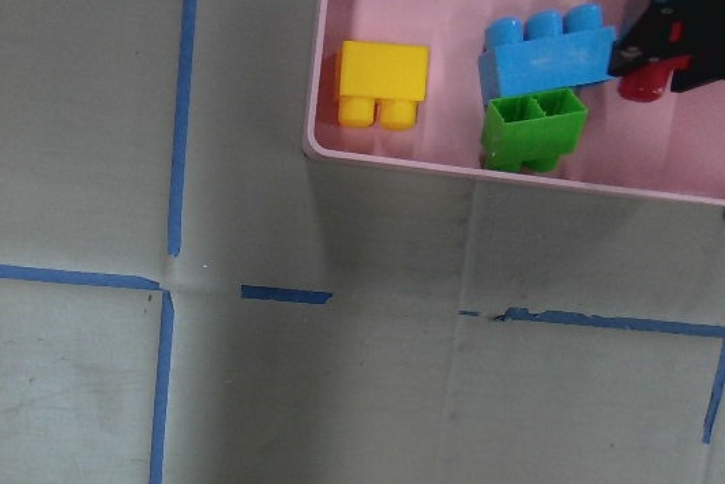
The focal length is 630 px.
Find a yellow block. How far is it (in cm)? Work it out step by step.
Position in the image: (378, 74)
Edge pixels: (338, 82), (425, 89)
Size in pixels = sqrt((425 - 338)^2 + (89 - 82)^2) = 87 px
True size ≈ 6.4 cm
Depth = focal length * true size / size in pixels = 630 * 6.4 / 87 = 46.3 cm
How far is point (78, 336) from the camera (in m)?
0.494
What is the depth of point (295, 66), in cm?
48.4
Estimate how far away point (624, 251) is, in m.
0.534
